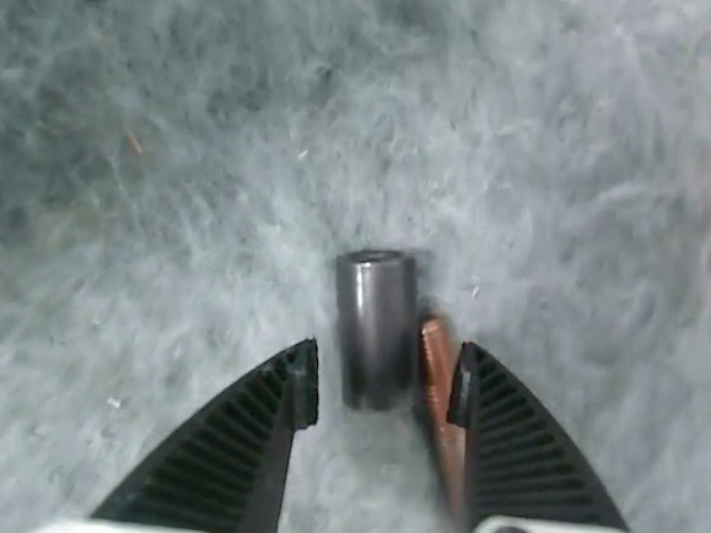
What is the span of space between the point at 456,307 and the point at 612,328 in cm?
4.1

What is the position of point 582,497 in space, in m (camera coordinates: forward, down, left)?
(0.083, 0.035, -0.034)

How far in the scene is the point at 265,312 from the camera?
0.13 metres

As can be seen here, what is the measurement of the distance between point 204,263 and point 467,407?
67mm

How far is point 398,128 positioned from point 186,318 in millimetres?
66

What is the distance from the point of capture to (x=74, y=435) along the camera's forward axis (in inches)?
5.32

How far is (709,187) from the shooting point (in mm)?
134

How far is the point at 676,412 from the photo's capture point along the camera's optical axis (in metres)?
0.15

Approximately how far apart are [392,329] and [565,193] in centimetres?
5.3

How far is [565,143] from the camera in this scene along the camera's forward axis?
0.425 ft

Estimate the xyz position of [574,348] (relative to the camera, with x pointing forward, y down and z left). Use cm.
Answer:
(14.1, 2.1, -5.6)

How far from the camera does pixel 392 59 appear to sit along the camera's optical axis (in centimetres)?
12.3

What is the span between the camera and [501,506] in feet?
0.27

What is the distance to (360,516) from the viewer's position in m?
0.15

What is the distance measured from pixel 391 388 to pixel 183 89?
0.08 meters

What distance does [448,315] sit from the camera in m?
0.14

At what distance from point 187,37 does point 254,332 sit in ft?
0.22

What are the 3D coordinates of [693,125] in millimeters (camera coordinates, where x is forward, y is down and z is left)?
(131, -34, -81)
